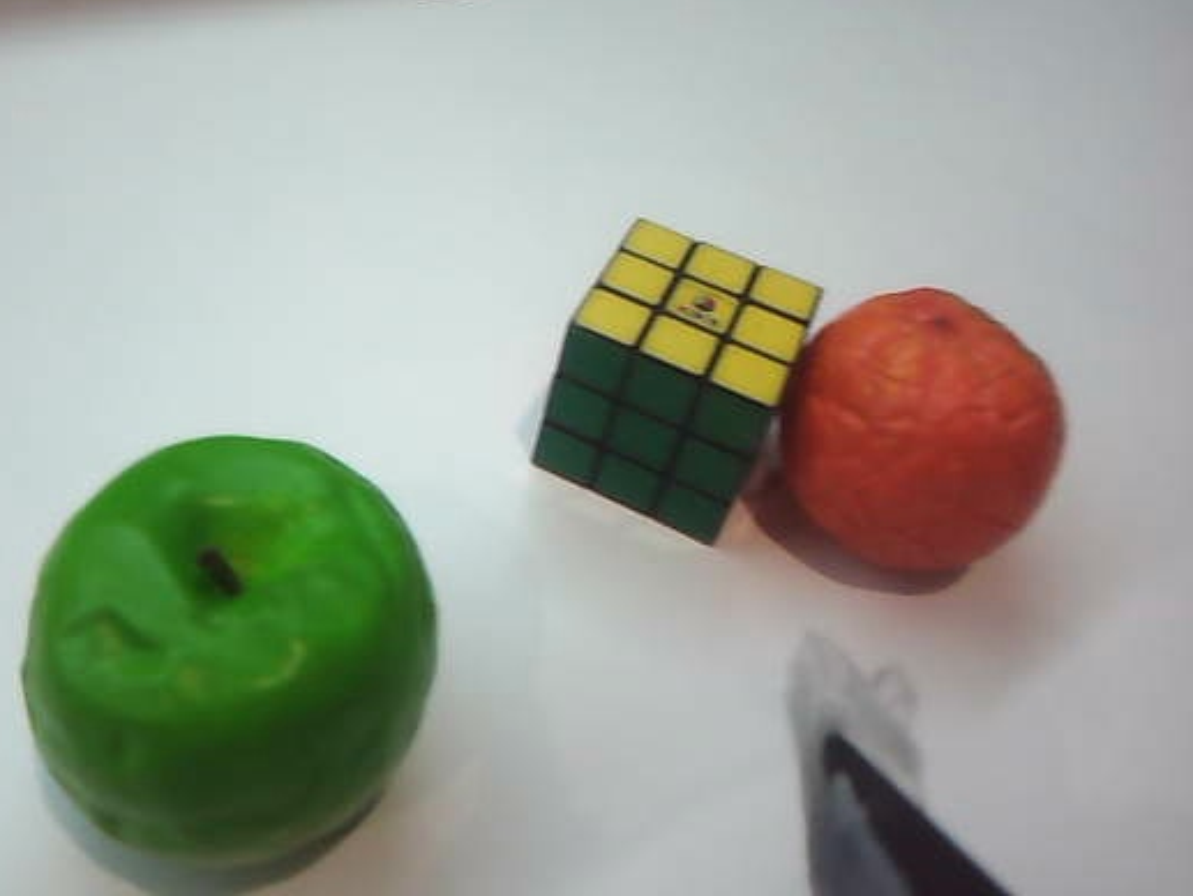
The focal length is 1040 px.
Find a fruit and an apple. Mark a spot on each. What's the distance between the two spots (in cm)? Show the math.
Fruit: at (924, 428), depth ≈ 25.7 cm
Apple: at (229, 650), depth ≈ 17.9 cm
Offset in the image plane ≈ 15.5 cm
Depth offset = 25.7 - 17.9 = 7.8 cm
Total distance = √(offset in the image plane² + depth offset²) = √(15.5² + 7.8²) = 17.4 cm
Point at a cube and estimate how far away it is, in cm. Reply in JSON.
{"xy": [679, 377], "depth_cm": 26.5}
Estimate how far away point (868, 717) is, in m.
0.266
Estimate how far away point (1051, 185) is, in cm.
47.1
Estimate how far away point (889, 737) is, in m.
0.262
